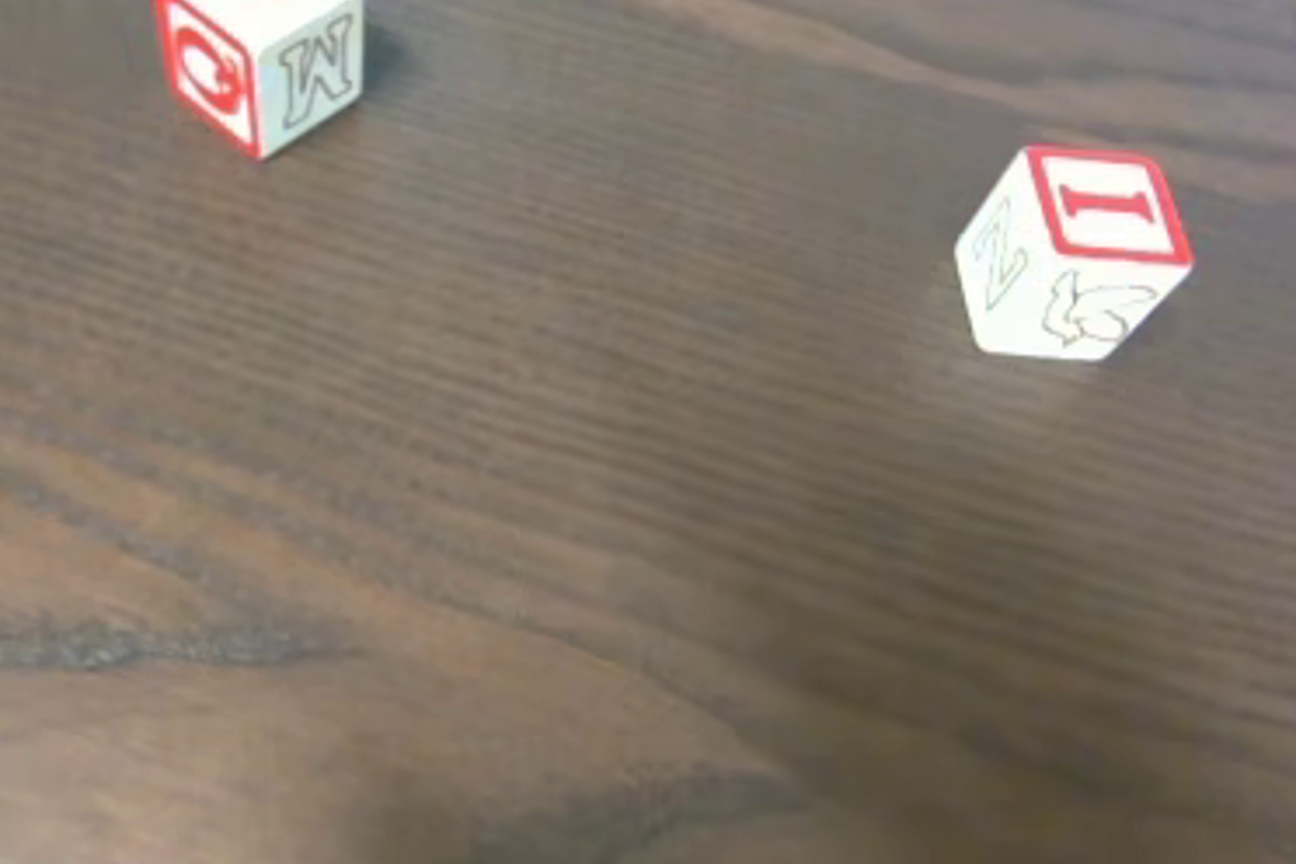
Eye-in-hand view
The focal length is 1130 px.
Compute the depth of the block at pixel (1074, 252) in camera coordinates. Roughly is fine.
~8in

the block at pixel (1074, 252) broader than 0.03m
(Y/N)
Y

